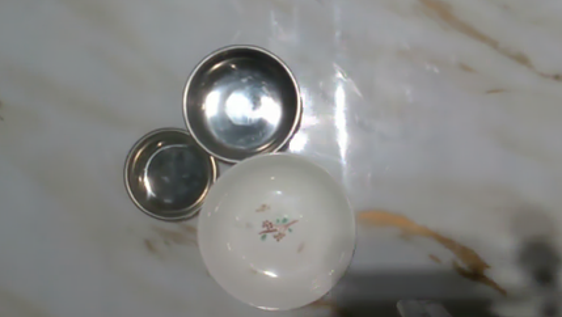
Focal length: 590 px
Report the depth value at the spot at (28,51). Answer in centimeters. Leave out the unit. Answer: 42.2
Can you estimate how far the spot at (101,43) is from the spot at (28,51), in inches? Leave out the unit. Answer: 2.0
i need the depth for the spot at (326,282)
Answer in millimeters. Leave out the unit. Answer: 387
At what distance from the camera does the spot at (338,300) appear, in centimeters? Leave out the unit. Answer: 39.4
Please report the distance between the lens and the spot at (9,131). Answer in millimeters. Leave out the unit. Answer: 421
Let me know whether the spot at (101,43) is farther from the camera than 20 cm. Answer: yes
